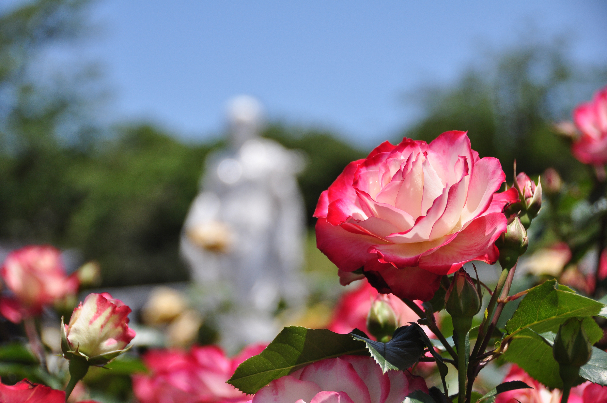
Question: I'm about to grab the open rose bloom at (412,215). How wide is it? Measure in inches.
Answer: Best guess: 3.8 inches.

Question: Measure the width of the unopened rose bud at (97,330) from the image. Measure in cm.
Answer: Maybe 4.1 centimetres.

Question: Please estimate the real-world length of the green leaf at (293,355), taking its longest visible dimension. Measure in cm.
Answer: It comes to about 7.1 centimetres.

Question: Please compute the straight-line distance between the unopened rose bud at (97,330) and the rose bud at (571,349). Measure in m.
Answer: About 0.239 metres apart.

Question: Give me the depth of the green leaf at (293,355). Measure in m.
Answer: Approximately 0.361 metres.

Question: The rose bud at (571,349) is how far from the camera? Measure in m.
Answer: It's roughly 0.340 metres from the lens.

